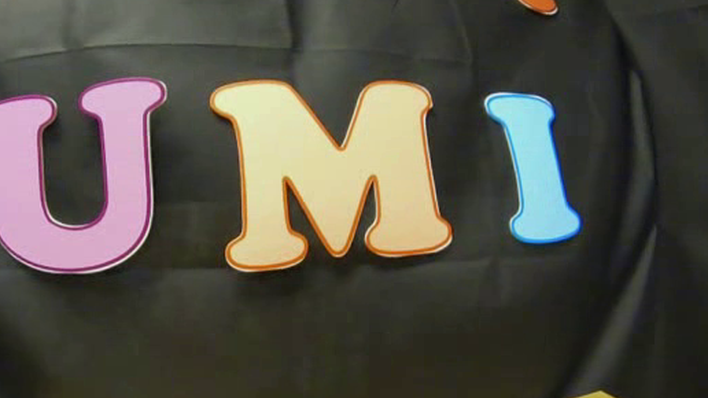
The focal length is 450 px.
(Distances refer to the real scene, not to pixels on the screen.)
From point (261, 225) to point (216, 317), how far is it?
16.5 centimetres

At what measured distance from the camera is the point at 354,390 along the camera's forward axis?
0.636 m

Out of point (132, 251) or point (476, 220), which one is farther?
point (476, 220)

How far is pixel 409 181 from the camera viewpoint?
0.670 metres

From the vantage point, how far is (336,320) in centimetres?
63.2

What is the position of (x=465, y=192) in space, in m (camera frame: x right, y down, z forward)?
(0.181, -0.016, 0.692)

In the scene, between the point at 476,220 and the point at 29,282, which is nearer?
the point at 29,282

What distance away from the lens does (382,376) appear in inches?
25.41

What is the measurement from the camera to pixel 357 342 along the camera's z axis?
0.638m

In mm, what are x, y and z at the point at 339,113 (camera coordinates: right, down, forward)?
(-16, -147, 664)

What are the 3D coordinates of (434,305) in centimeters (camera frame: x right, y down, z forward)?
(13.2, 17.8, 66.2)

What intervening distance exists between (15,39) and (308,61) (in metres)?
0.492

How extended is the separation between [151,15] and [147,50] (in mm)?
79

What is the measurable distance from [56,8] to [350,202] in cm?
61.2

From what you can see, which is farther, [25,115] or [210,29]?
[210,29]

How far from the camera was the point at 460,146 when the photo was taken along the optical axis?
702mm

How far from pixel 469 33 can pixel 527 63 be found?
0.124 meters

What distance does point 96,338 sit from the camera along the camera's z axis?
20.65 inches

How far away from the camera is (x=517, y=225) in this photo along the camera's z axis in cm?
69.5

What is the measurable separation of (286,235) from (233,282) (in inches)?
4.19

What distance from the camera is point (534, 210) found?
2.315 ft
